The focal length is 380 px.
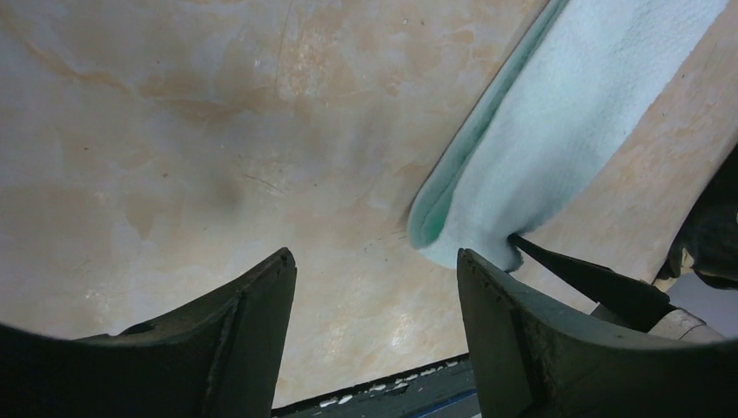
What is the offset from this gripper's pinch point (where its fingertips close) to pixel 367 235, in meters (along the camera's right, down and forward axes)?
(-0.004, -0.004, 0.064)

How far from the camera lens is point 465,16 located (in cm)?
17.5

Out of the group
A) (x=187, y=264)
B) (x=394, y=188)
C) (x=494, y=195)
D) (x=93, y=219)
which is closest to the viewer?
(x=93, y=219)

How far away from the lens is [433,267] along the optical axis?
266 mm

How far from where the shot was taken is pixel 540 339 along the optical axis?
0.247 feet

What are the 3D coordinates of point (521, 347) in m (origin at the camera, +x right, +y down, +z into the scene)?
(0.033, 0.031, 0.084)

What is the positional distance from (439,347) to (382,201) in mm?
188

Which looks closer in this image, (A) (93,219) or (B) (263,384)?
(B) (263,384)

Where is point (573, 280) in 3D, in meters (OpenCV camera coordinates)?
(0.122, 0.044, 0.230)

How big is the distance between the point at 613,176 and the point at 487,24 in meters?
0.25

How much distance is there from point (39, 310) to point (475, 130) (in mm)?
214

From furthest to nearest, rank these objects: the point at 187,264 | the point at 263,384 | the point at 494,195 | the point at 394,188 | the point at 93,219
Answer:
the point at 494,195 → the point at 394,188 → the point at 187,264 → the point at 93,219 → the point at 263,384

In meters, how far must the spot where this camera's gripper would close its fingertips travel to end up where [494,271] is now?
0.05

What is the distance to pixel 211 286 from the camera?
0.570 ft

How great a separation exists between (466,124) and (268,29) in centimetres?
11.9

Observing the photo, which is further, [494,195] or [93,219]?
[494,195]

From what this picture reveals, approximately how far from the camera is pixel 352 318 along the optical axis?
9.59 inches

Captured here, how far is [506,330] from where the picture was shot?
0.09 m

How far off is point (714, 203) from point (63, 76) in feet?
2.38

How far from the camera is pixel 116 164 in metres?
0.13

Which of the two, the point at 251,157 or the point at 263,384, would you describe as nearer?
the point at 263,384

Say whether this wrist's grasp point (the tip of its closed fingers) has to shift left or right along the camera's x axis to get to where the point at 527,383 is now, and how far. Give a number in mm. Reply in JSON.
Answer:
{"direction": "right", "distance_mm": 33}

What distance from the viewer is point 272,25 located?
0.436 ft

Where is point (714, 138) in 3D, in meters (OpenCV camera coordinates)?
(0.416, -0.087, 0.456)

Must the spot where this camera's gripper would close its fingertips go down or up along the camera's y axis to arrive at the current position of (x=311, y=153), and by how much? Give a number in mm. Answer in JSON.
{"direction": "up", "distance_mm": 44}

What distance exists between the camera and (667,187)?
455 millimetres

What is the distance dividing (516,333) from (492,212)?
0.591 ft
